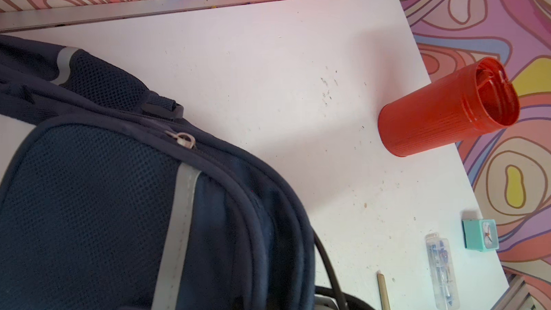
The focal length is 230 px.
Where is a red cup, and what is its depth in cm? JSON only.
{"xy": [468, 104], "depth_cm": 32.1}
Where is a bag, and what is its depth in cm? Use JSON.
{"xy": [87, 185], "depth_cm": 11.5}
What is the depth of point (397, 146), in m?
0.441
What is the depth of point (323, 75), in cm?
42.9
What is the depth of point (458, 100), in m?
0.329
